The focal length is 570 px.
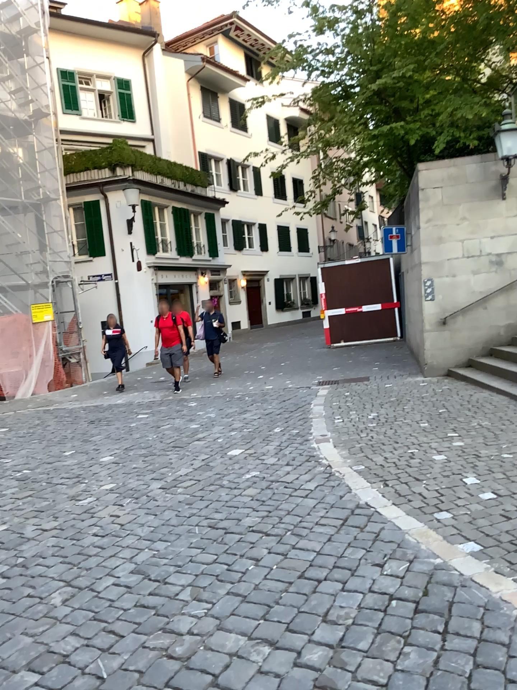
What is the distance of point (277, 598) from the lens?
9.01 ft

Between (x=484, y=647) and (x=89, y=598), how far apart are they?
1.87 m

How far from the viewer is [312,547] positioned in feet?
10.8

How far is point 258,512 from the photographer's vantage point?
3.94 meters

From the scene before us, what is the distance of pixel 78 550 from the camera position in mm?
3521

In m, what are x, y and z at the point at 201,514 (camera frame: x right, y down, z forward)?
(-0.38, 1.23, 3.96)

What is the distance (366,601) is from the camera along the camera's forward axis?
265 cm

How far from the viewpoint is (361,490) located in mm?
4188

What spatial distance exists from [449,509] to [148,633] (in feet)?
6.71

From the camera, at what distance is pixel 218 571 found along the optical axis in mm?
3082

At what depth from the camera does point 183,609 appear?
2.73 meters

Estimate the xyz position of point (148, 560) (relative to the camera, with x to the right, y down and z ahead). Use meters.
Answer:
(-0.63, 1.28, 3.29)

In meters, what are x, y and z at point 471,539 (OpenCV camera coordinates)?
(1.20, 1.13, 3.20)

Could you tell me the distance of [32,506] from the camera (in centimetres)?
440
